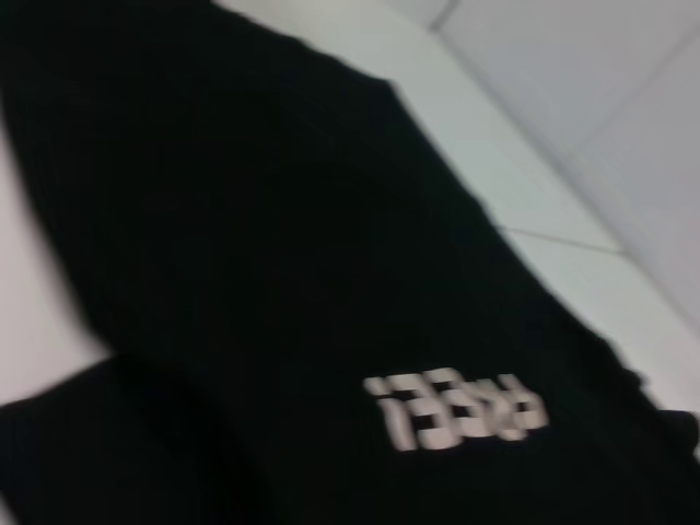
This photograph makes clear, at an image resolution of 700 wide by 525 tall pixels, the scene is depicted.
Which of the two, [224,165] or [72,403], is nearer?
[72,403]

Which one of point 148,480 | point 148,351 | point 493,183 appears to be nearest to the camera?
point 148,480

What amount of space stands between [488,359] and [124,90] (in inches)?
13.17

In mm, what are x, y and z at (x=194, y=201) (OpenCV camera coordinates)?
(-96, -42, 429)

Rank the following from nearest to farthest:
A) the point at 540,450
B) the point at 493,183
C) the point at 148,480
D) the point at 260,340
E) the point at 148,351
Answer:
the point at 148,480
the point at 148,351
the point at 260,340
the point at 540,450
the point at 493,183

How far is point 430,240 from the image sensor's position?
2.011 feet

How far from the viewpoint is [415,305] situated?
0.510 m

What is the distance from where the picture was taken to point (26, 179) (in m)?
0.354

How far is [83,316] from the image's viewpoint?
313 mm

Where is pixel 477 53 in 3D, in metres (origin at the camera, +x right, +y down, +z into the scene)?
(0.242, -0.385, 1.210)

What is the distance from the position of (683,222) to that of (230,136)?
2.350ft

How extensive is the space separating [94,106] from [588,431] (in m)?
0.438

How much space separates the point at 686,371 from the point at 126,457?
0.730m

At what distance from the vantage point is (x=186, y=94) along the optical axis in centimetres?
52.0

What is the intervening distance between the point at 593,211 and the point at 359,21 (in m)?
0.467

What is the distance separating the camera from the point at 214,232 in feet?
1.377

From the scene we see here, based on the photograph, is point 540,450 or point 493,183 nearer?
point 540,450

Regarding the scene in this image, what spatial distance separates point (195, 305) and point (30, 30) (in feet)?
0.782

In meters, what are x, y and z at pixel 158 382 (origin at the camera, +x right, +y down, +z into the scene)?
(-0.086, 0.054, 0.310)

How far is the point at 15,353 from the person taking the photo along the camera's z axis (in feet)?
0.917

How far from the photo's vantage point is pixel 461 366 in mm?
488

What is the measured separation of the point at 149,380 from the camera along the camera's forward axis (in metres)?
0.308
